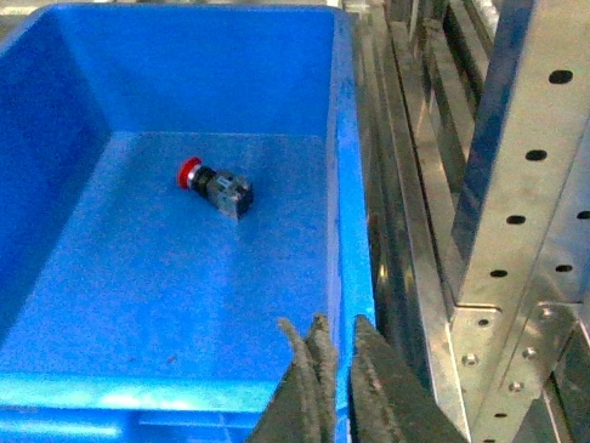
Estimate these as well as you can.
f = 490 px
the perforated steel post at <567, 106> camera range (cm): 25
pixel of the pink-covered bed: No pink-covered bed visible.
